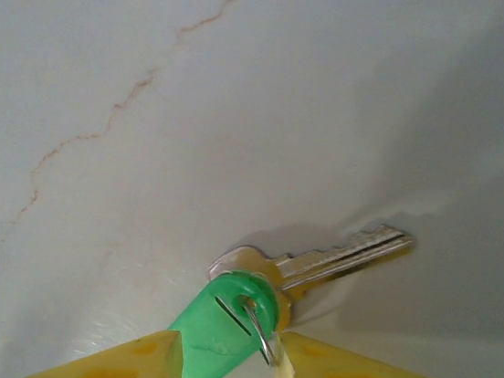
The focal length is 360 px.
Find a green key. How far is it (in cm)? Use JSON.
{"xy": [226, 324], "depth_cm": 9.8}
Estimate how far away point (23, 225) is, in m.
0.136
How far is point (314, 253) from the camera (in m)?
0.088
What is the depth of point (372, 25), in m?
0.071
